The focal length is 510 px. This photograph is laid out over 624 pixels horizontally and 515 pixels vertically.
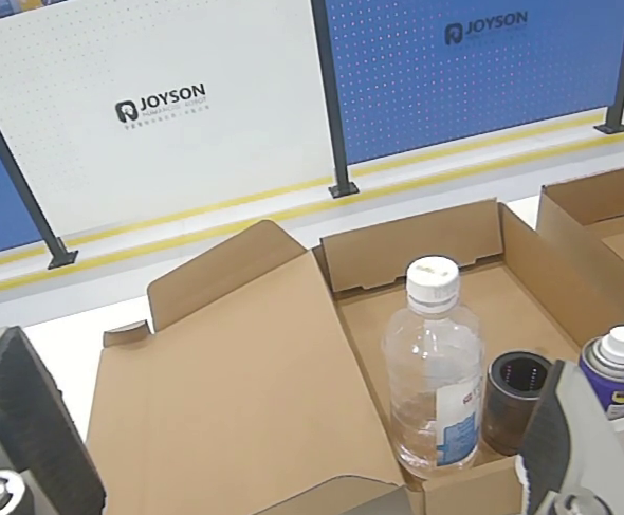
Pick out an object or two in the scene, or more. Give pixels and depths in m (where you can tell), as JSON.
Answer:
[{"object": "clear bottle", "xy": [436, 378]}, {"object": "black cylinder", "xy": [513, 415], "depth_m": 0.359}, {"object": "spray can", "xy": [616, 372], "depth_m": 0.323}]

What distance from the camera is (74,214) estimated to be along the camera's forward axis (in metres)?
2.48

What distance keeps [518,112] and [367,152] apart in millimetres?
782

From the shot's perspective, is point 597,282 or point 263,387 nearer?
point 263,387

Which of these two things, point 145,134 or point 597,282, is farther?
point 145,134

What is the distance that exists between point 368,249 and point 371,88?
2.06m

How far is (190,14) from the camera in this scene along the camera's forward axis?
2.18m

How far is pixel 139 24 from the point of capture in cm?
216.4

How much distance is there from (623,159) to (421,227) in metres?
2.29

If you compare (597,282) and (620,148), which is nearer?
(597,282)

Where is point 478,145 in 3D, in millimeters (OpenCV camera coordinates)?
(864, -574, 2756)

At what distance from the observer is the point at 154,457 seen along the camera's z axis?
16.42 inches

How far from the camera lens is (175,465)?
40.1 cm

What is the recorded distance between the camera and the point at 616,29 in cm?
252.3

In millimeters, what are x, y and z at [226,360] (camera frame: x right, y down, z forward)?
(-82, 99, 479)

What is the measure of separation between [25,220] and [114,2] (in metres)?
1.07

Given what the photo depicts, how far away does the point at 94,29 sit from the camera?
213.3 cm

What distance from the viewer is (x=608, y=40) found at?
8.354ft
